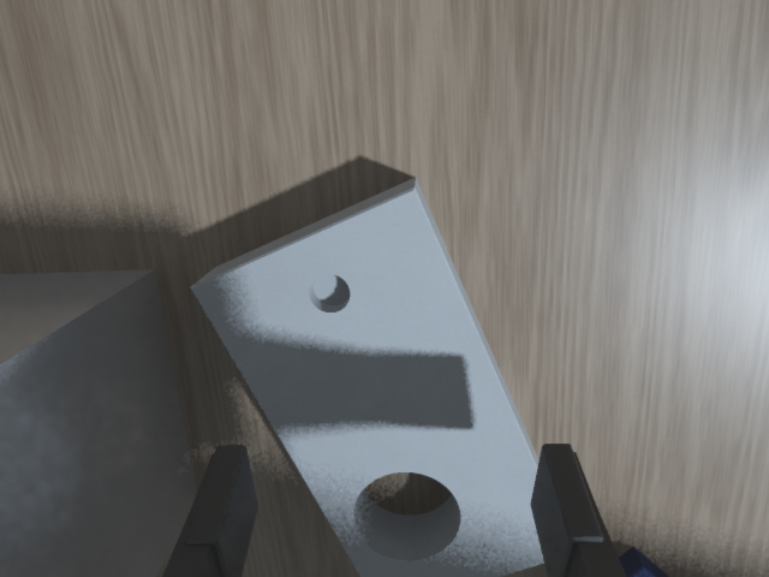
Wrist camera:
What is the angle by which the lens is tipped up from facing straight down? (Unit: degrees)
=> Around 19°
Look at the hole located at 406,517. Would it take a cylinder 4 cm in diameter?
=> Nope
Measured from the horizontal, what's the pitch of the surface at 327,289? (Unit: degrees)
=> Around 0°
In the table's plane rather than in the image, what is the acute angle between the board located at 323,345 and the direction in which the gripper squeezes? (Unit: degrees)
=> Around 66°
